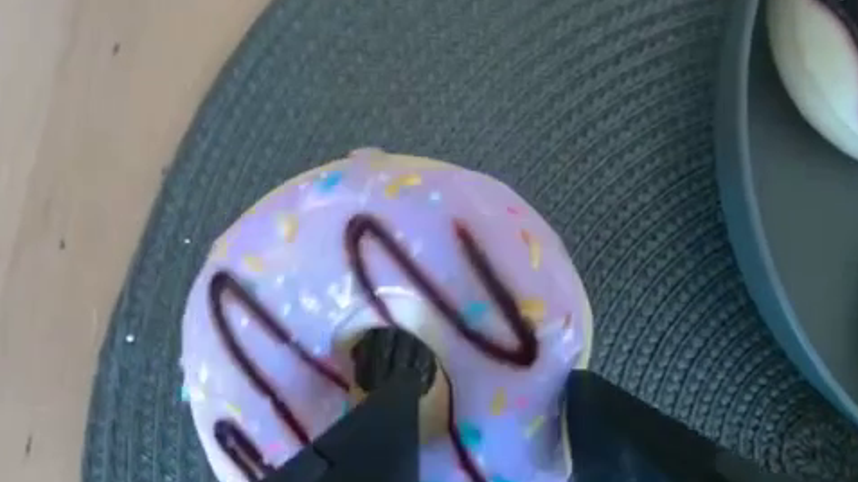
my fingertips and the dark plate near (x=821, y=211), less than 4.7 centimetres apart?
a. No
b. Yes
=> a
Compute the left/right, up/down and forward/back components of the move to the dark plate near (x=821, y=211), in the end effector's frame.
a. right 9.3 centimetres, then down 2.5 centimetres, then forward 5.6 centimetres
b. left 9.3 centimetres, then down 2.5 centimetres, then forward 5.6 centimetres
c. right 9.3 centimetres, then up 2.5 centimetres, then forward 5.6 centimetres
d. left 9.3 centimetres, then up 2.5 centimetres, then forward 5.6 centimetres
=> c
